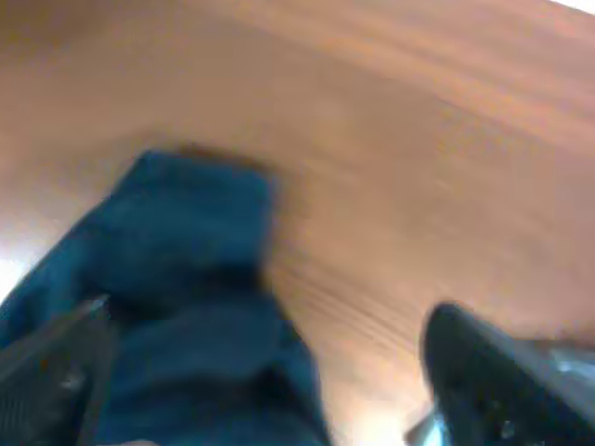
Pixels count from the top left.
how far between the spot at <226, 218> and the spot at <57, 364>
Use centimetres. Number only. 39.5
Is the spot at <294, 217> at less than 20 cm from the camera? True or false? false
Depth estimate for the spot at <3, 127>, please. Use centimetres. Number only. 51.2
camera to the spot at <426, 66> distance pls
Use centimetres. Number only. 47.4
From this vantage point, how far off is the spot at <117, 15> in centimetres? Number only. 51.7
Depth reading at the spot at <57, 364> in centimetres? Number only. 6.9
